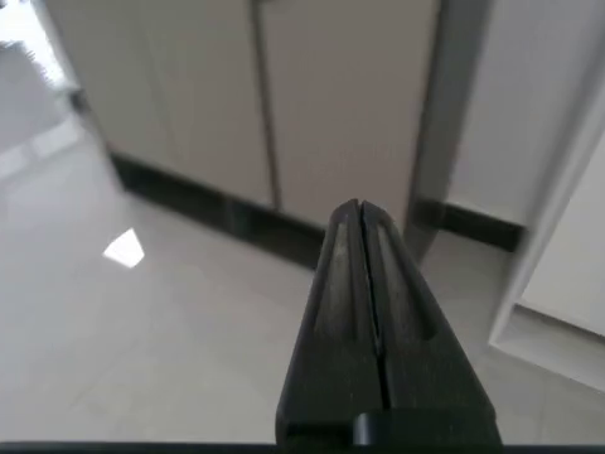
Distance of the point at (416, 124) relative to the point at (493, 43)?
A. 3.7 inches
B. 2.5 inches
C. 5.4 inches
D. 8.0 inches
D
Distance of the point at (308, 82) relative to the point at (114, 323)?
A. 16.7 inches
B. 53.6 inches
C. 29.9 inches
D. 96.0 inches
A
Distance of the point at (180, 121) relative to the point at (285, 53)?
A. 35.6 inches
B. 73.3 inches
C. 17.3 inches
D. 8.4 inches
D
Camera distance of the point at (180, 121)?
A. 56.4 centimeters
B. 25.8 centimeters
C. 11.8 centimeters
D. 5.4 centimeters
A
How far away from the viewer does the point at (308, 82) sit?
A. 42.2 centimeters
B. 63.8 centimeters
A
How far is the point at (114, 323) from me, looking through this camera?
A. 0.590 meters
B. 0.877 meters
A
